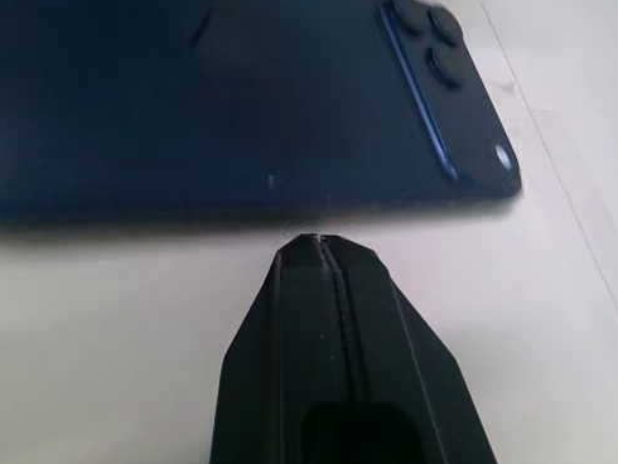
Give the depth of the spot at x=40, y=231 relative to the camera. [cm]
7.8
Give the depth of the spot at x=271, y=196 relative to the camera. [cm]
9.7
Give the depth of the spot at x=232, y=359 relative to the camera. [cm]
6.5
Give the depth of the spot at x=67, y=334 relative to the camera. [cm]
7.9
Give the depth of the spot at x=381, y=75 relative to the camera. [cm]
14.1
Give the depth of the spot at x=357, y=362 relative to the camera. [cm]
6.2
